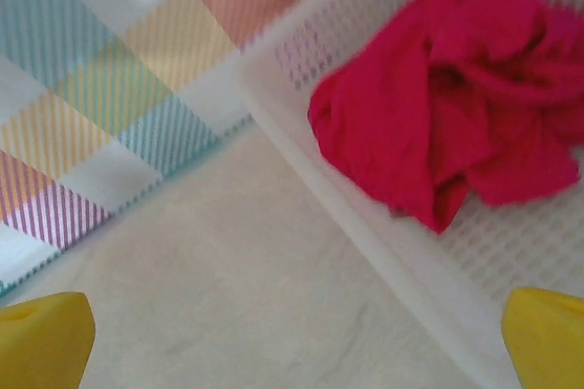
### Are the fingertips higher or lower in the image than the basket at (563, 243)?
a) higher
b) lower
b) lower

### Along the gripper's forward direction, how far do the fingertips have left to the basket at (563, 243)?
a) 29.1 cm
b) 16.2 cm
b) 16.2 cm

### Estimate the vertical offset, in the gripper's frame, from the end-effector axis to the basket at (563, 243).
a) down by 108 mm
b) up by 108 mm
a) down by 108 mm

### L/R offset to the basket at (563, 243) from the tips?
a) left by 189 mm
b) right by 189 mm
b) right by 189 mm

